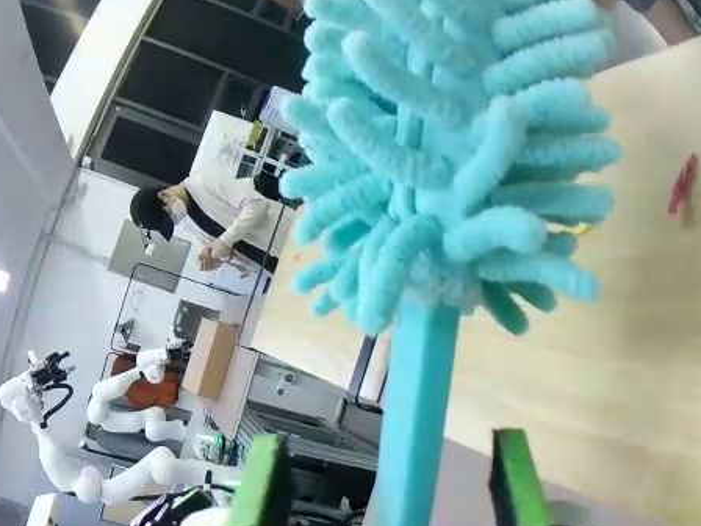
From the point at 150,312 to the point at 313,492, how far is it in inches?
153.63

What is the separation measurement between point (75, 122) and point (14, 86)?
6.911 ft

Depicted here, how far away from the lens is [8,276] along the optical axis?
14.574 ft

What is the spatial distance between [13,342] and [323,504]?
450.3 cm

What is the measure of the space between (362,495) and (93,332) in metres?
4.266

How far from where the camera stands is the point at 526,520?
0.336 ft

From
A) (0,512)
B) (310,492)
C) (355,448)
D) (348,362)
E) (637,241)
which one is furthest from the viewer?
(0,512)

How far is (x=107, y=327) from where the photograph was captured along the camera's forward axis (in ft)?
18.610

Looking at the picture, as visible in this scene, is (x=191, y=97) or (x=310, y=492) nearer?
(x=310, y=492)

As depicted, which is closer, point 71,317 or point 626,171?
point 626,171

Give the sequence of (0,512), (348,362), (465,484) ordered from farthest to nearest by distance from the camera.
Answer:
(0,512) > (465,484) > (348,362)

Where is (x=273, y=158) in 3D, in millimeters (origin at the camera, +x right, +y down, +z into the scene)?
(-727, -978, 5221)

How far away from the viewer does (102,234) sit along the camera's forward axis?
5690 mm

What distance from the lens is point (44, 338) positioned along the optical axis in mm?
5395

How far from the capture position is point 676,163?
19.7cm

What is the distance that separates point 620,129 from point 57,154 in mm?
5523

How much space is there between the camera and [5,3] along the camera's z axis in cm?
254.5

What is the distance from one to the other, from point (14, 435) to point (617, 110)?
6292 millimetres

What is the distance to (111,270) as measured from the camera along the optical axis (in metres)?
5.752

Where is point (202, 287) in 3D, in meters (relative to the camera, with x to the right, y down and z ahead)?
(-1.637, 0.253, 6.121)

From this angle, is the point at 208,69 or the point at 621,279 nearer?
the point at 621,279

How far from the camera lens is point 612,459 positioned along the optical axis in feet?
0.581

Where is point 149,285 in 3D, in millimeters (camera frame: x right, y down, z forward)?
(-2184, 222, 5889)
